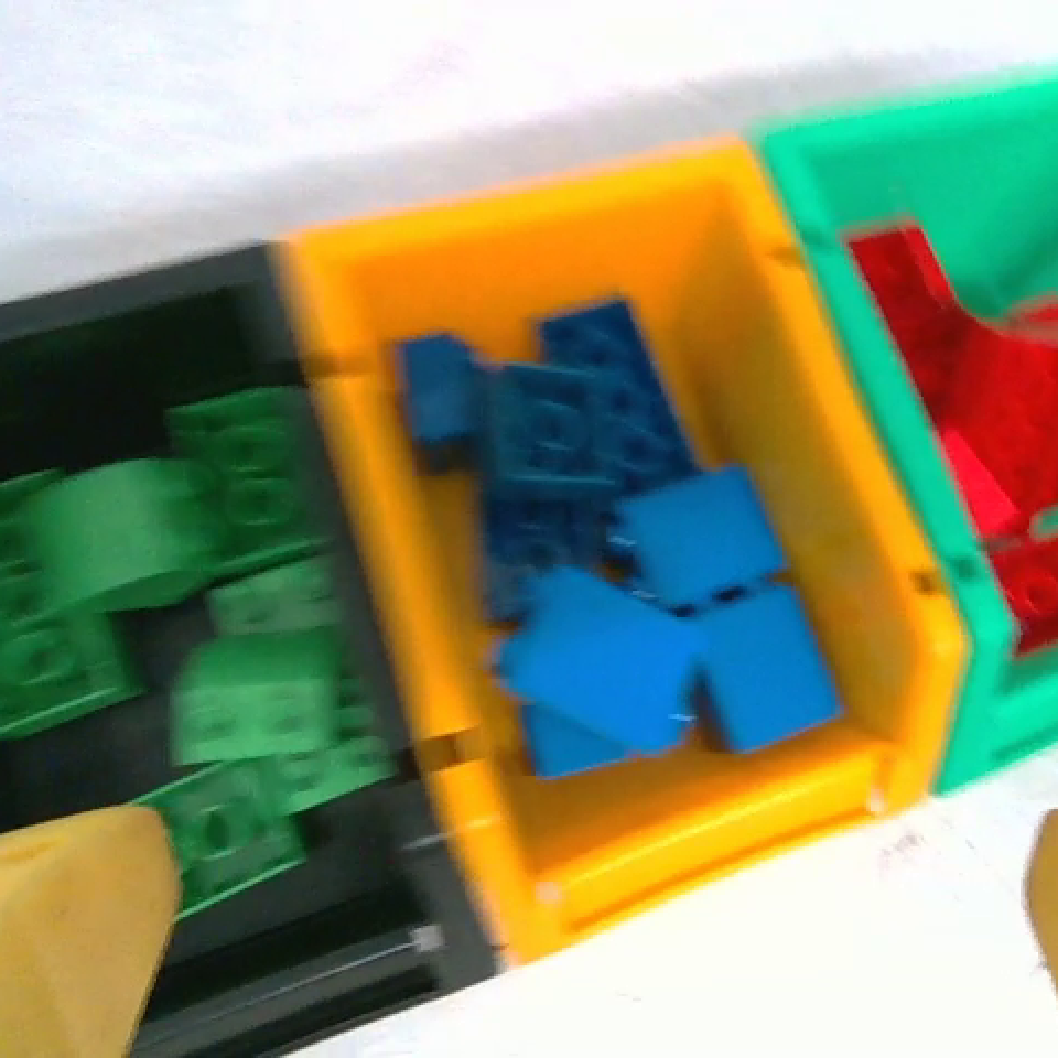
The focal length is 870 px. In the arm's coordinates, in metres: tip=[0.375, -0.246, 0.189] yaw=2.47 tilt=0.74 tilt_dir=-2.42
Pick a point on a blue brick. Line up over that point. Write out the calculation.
Blue brick: pixel (598, 340)
Going straight down, the gripper lands at: (513, 812)
Offset right in the picture ≈ 0.021 m
Offset up in the picture ≈ 0.131 m
Picture right, in the arm's axes = (cos(yaw), sin(yaw)) = (cos(2.47), sin(2.47)) = (-0.783, 0.622)
Picture up, in the arm's axes = (-sin(yaw), cos(yaw)) = (-0.622, -0.783)
Move = offset right · picture right + offset up · picture up = 0.021 · (-0.783, 0.622) + 0.131 · (-0.622, -0.783) = (-0.098, -0.090) m
New position = tip + move = (0.375, -0.246) + (-0.098, -0.090) = (0.277, -0.336) m
Length of the move = √((-0.098)² + (-0.090)²) = 0.133 m
Lined up before moving (within 0.02 m)? 0.133 ≥ 0.02, so no
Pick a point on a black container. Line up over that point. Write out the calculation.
Black container: pixel (65, 380)
Going straight down, the gripper lands at: (513, 812)
Offset right in the picture ≈ -0.112 m
Offset up in the picture ≈ 0.100 m
Picture right, in the arm's axes = (cos(yaw), sin(yaw)) = (cos(2.47), sin(2.47)) = (-0.783, 0.622)
Picture up, in the arm's axes = (-sin(yaw), cos(yaw)) = (-0.622, -0.783)
Move = offset right · picture right + offset up · picture up = -0.112 · (-0.783, 0.622) + 0.100 · (-0.622, -0.783) = (0.025, -0.148) m
New position = tip + move = (0.375, -0.246) + (0.025, -0.148) = (0.400, -0.394) m
Length of the move = √(0.025² + (-0.148)²) = 0.150 m
Lined up before moving (within 0.02 m)? 0.150 ≥ 0.02, so no
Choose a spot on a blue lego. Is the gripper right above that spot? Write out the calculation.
Blue lego: pixel (702, 538)
Going straight down, the gripper lands at: (513, 812)
Offset right in the picture ≈ 0.050 m
Offset up in the picture ≈ 0.072 m
Picture right, in the arm's axes = (cos(yaw), sin(yaw)) = (cos(2.47), sin(2.47)) = (-0.783, 0.622)
Picture up, in the arm's axes = (-sin(yaw), cos(yaw)) = (-0.622, -0.783)
Move = offset right · picture right + offset up · picture up = 0.050 · (-0.783, 0.622) + 0.072 · (-0.622, -0.783) = (-0.084, -0.025) m
New position = tip + move = (0.375, -0.246) + (-0.084, -0.025) = (0.291, -0.271) m
Length of the move = √((-0.084)² + (-0.025)²) = 0.088 m
Lined up (within 0.02 m)? 0.088 ≥ 0.02, so no
